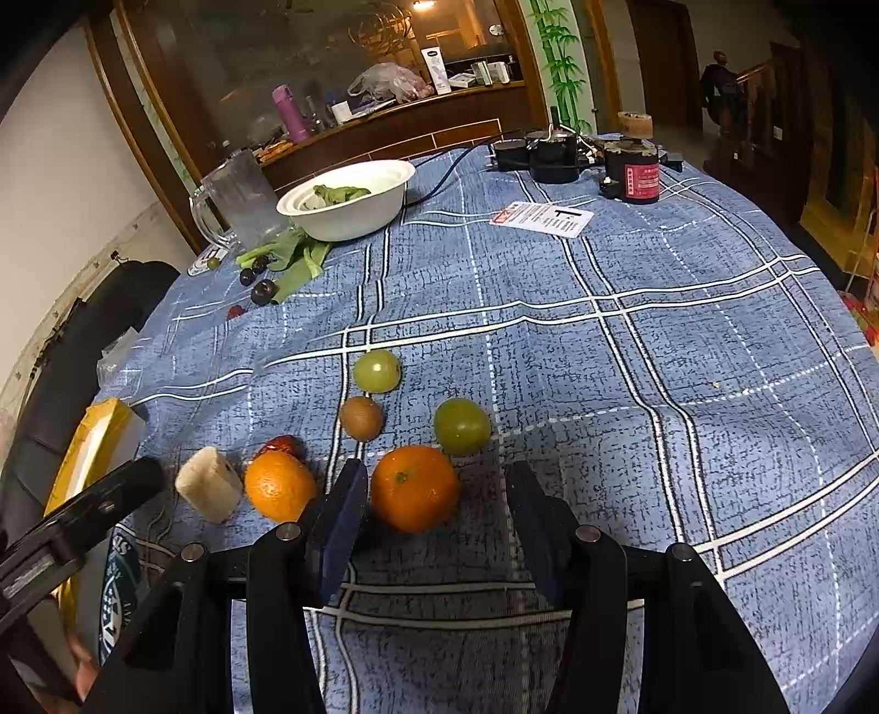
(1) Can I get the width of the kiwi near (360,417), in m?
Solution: Roughly 0.024 m.
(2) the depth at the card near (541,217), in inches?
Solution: That's 10.3 in.
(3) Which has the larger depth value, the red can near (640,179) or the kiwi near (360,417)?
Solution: The red can is deeper.
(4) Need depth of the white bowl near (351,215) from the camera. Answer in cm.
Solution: It's 28.4 cm away.
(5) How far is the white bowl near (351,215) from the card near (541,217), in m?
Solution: Close to 0.174 m.
